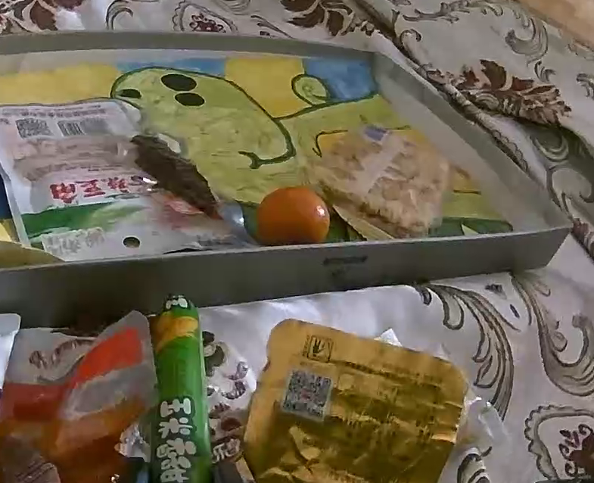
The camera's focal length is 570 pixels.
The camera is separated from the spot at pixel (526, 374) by 10.7 inches.
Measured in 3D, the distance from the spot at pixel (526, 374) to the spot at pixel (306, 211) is 5.5 inches.
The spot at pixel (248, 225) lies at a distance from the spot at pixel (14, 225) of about 4.5 inches.
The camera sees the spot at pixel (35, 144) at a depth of 11.6 inches.
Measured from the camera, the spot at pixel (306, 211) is 10.5 inches away.
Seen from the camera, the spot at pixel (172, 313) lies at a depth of 7.4 inches.
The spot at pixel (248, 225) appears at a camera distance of 11.1 inches.
